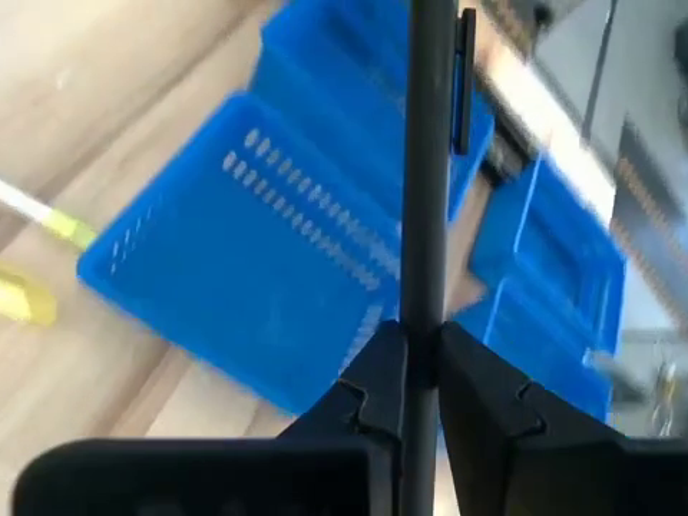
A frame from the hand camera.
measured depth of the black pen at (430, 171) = 9 cm
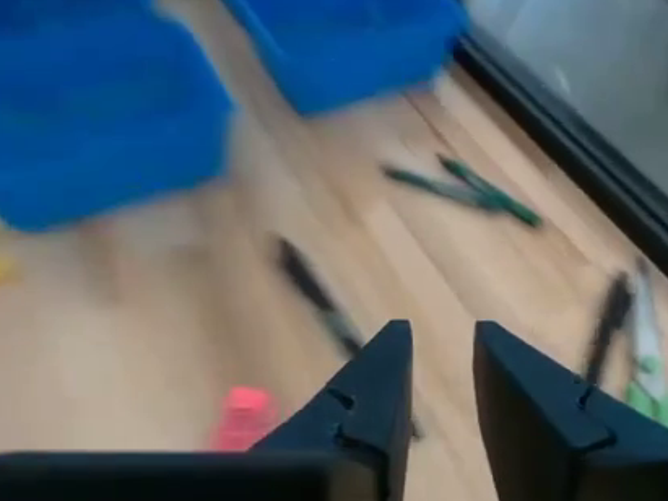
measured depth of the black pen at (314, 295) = 31 cm
